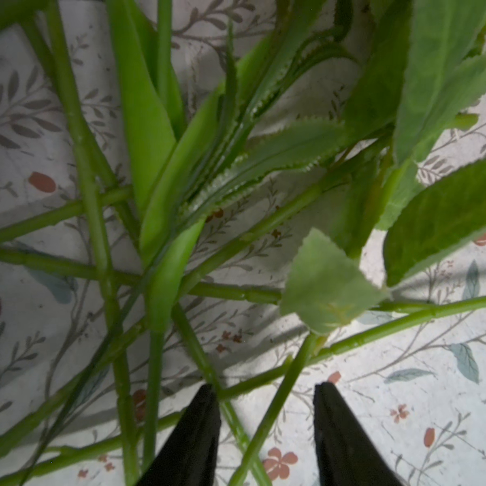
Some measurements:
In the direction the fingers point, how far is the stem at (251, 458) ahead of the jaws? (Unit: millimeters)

10 mm

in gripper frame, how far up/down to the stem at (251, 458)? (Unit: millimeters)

56 mm down

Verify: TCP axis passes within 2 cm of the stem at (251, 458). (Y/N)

N

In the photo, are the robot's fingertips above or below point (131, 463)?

above

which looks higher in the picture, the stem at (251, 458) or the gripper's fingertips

the gripper's fingertips

